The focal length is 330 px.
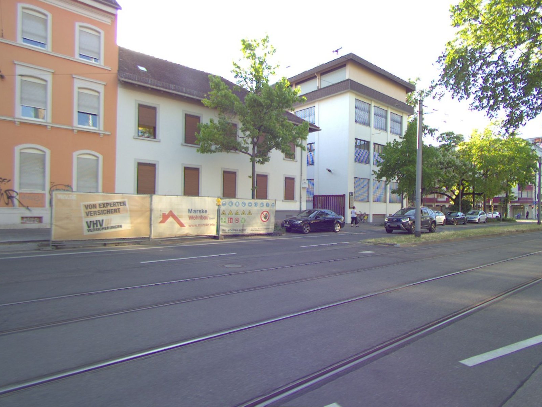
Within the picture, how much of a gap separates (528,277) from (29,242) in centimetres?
1582

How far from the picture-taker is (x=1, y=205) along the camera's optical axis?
1589 cm

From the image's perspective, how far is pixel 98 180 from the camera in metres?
18.4

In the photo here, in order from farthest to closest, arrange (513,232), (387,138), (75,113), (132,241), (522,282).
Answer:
1. (387,138)
2. (513,232)
3. (75,113)
4. (132,241)
5. (522,282)

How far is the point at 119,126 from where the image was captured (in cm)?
1901

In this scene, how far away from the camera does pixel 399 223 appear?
67.2ft

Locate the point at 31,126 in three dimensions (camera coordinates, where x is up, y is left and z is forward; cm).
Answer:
(353, 1142, 1655)

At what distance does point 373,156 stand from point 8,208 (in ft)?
99.3

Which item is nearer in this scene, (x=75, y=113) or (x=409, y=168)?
(x=75, y=113)

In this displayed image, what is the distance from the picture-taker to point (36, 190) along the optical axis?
54.8 feet

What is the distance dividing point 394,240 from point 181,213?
358 inches

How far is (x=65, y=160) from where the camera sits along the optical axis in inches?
686

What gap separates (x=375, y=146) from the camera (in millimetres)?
35292

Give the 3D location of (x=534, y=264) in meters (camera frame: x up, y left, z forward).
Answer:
(-1.58, -7.15, 8.72)

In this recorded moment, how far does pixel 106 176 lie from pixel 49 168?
2.58 metres

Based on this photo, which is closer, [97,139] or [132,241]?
[132,241]

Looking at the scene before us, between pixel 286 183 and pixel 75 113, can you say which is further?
pixel 286 183

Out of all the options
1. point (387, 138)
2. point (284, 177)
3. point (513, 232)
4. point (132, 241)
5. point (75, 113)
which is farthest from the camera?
point (387, 138)

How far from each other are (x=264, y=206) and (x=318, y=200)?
55.7 ft

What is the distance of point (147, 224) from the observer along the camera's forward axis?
13938 millimetres

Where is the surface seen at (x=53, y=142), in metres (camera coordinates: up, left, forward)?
(2.91, 10.76, 17.07)

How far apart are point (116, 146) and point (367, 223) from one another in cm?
1969

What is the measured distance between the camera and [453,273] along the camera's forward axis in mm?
7552
